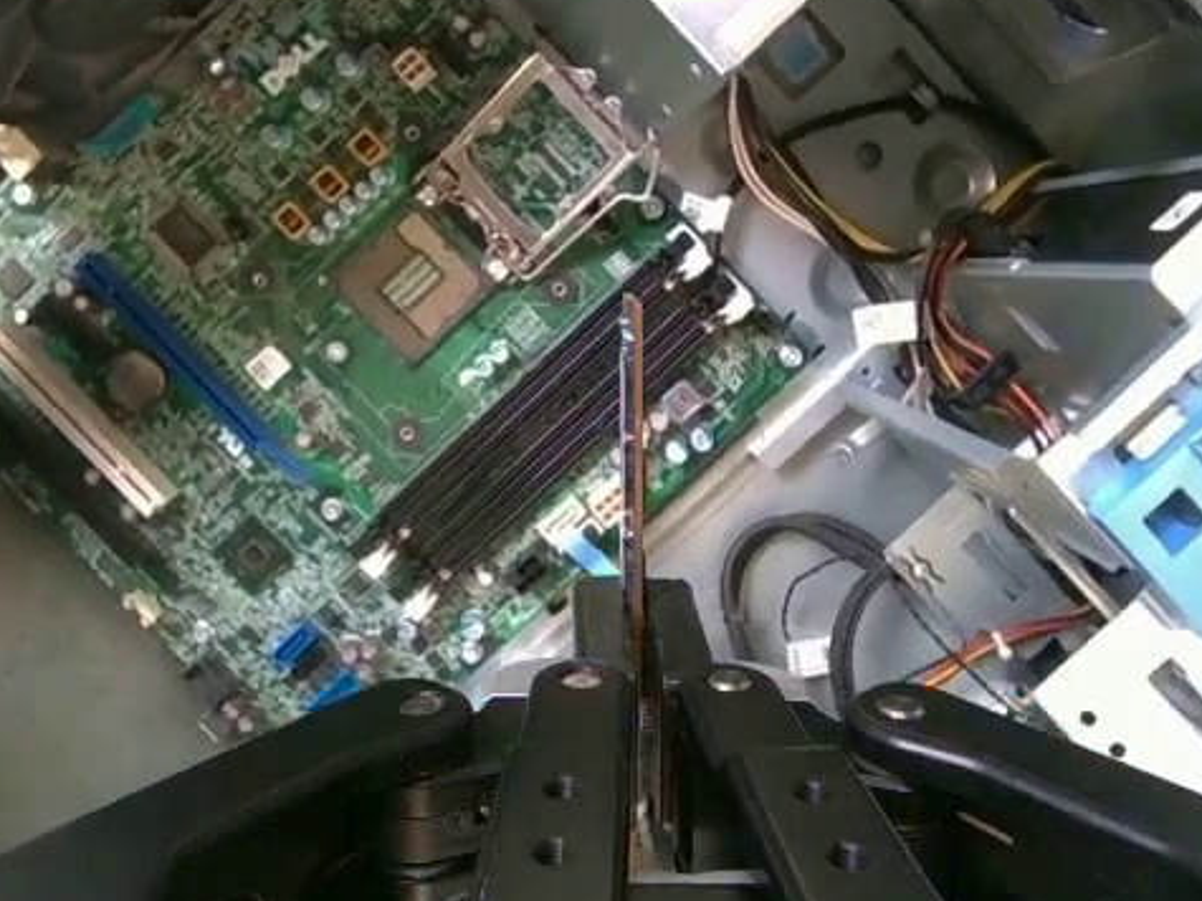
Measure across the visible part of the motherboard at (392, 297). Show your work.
True size ~ 24.6 cm
Opposite edges: (94, 569), (605, 105)
Size in the image = sqrt((605 - 94)**2 + (569 - 105)**2) = 690 px
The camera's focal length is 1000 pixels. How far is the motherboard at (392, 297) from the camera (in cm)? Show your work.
Distance from the camera = focal length * true size / size in the image = 1000 * 24.6 / 690 = 35.7 cm
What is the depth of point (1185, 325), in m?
0.208
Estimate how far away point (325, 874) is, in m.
0.097
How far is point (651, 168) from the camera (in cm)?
34.9
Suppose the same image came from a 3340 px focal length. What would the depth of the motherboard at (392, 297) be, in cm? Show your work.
Distance from the camera = focal length * true size / size in the image = 3340 * 24.6 / 690 = 119.1 cm
